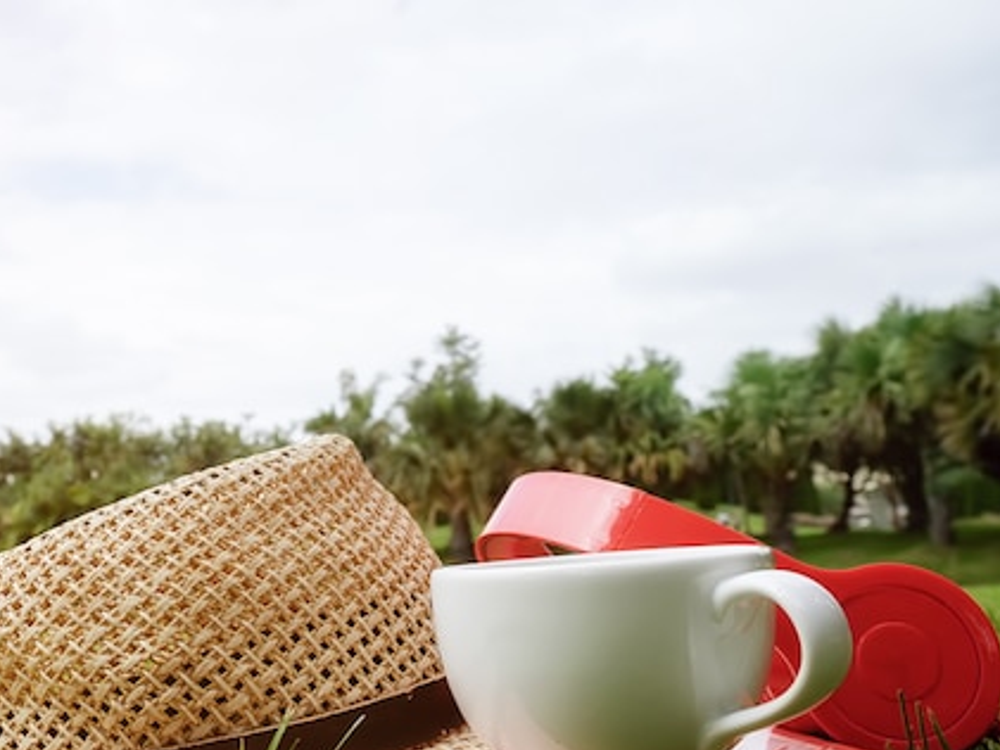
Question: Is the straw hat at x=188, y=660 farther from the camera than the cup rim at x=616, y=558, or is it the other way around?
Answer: I'd go with the straw hat.

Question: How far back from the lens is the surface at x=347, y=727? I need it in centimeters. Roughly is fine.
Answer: That's 66 cm.

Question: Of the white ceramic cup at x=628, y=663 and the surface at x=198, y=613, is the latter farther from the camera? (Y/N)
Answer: Y.

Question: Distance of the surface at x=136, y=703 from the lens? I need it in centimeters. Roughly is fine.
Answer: 64 cm, roughly.

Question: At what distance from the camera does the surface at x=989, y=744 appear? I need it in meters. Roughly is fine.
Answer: The camera is 0.71 m from the surface at x=989, y=744.

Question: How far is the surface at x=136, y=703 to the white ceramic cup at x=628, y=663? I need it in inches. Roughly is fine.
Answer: My estimate is 7 in.

